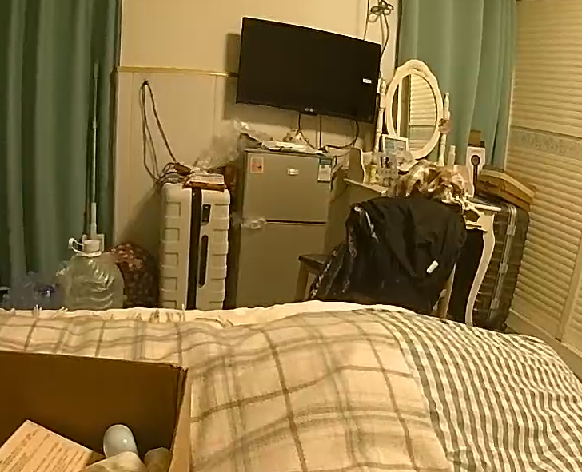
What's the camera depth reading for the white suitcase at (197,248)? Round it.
The camera sees the white suitcase at (197,248) at a depth of 2.0 meters.

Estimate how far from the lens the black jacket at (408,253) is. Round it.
From where the picture was taken, the black jacket at (408,253) is about 1.5 meters away.

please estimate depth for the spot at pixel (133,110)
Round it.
The spot at pixel (133,110) has a depth from the camera of 2.2 meters.

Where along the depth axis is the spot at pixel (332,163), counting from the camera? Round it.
The camera's distance to the spot at pixel (332,163) comes out to 2.2 meters.

